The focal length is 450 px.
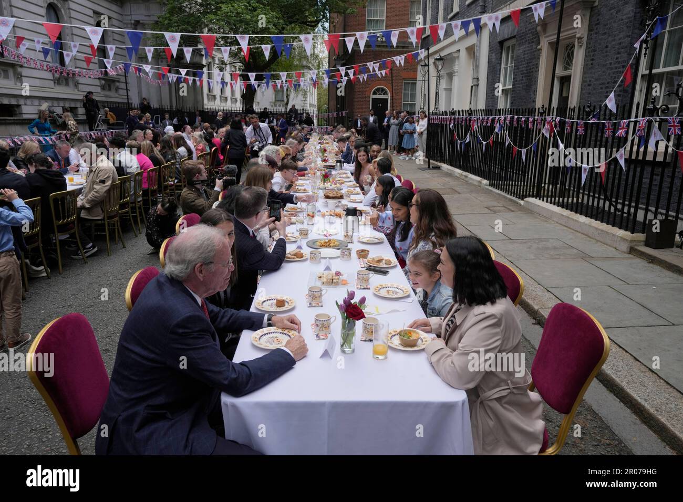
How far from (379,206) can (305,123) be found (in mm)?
21930

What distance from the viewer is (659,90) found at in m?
7.56

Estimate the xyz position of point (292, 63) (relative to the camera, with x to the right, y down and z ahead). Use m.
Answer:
(-4.35, -16.76, 40.59)

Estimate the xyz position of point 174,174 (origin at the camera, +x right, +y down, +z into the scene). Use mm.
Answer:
(-3510, -1614, 9516)

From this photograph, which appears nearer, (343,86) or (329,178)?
(329,178)

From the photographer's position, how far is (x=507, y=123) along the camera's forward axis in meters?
9.83

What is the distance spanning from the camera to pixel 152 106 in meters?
28.0

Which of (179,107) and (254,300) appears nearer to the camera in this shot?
(254,300)

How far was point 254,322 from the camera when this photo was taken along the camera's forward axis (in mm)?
2625

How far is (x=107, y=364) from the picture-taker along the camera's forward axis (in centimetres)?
373

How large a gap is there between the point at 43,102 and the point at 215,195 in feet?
60.1

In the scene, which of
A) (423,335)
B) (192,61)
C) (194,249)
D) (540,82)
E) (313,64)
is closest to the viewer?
(194,249)

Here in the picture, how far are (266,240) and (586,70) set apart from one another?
8.47 meters

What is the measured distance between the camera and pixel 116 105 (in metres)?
24.6

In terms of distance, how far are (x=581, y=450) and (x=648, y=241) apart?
13.6ft

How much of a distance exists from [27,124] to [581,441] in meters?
20.6

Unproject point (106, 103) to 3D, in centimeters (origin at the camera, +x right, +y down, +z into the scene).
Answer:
(-1272, -800, 2455)

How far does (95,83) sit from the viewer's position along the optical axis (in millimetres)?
23969

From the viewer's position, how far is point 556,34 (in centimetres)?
1015

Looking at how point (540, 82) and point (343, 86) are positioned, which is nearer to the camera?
point (540, 82)

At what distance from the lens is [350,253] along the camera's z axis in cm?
379

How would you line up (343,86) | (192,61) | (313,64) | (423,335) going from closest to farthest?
1. (423,335)
2. (192,61)
3. (343,86)
4. (313,64)

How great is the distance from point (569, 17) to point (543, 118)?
10.3ft
